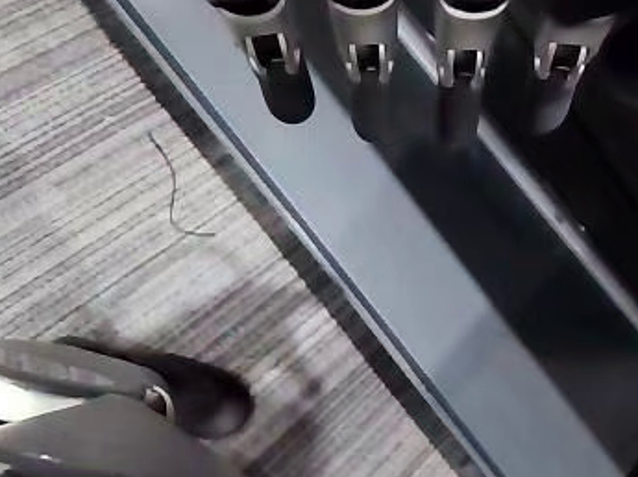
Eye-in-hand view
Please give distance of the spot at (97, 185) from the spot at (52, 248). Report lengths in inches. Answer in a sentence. The segment joining the spot at (97, 185) and the spot at (52, 248) has a length of 2.7 inches.
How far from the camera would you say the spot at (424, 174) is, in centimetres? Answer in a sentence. The range from the camera to the spot at (424, 174) is 50.0 centimetres.
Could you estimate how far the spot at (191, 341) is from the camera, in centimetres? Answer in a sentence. Looking through the camera, the spot at (191, 341) is about 57.6 centimetres away.
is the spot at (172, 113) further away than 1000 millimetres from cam no
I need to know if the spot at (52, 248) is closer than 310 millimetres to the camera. no
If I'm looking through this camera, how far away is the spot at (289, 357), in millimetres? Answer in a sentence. Seen from the camera, the spot at (289, 357) lies at a depth of 588 millimetres.
